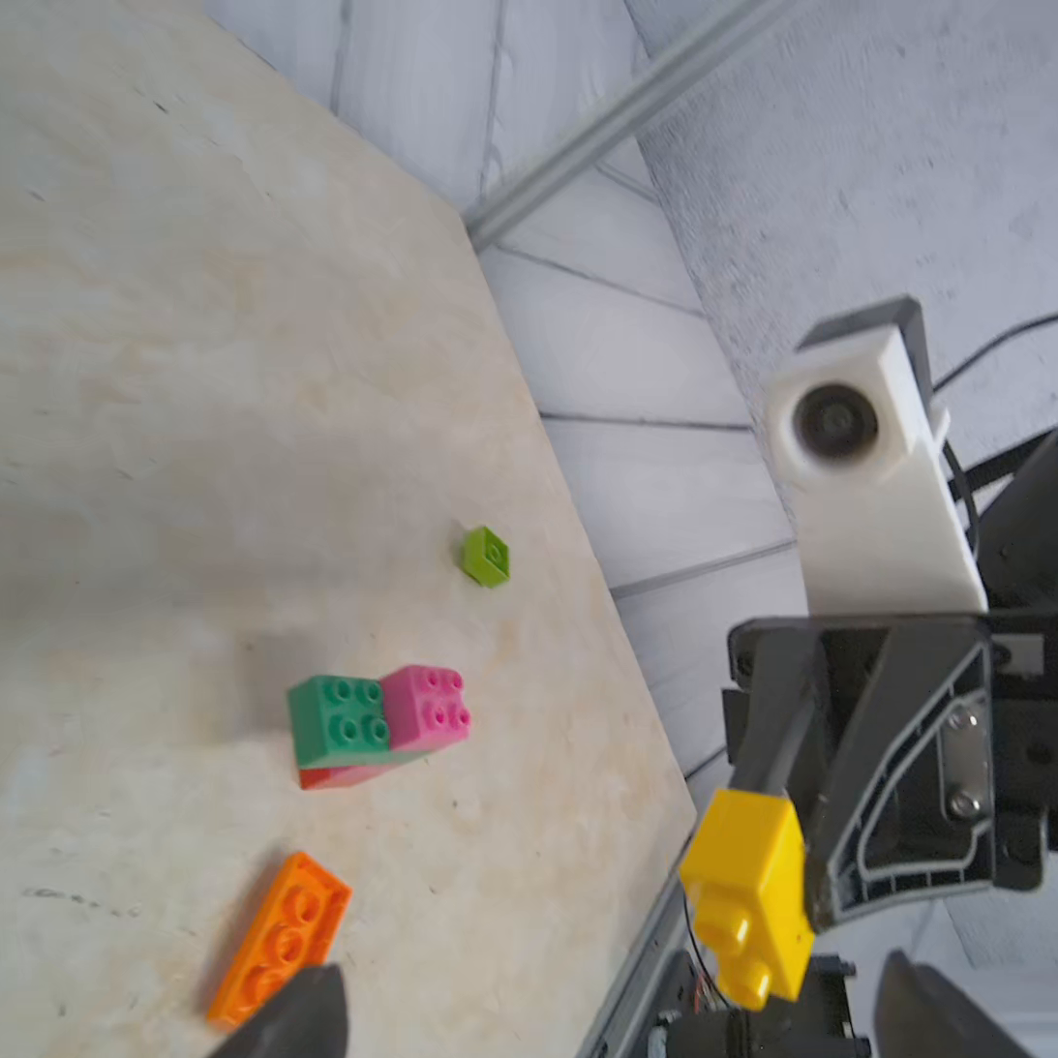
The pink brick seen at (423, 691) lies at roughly 0.287 m from the camera.
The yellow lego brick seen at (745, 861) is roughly 0.021 m across.
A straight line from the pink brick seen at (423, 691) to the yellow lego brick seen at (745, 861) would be 0.196 m long.
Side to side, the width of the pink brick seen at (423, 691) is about 0.034 m.
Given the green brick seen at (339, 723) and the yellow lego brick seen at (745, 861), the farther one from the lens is the green brick.
